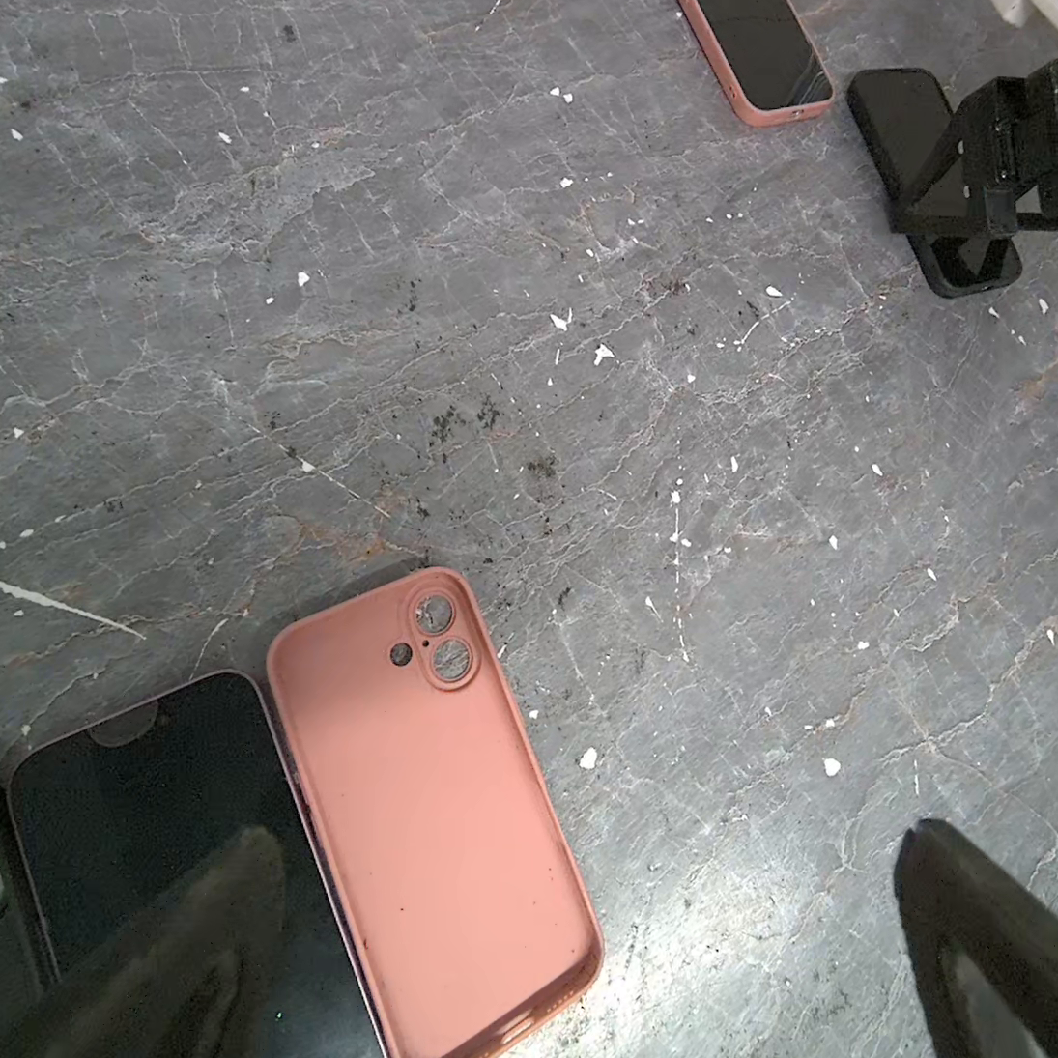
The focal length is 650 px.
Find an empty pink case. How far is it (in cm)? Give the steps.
Pixel: (442, 836)
Opposite edges: (326, 868), (547, 790)
Apparent size = √((547 - 326)² + (868 - 790)²) = 234 px
Real size ≈ 7.8 cm
Depth = focal length · real size / apparent size = 650 · 7.8 / 234 = 21.7 cm
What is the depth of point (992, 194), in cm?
33.3
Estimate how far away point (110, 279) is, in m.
0.250
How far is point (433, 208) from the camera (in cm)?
30.1
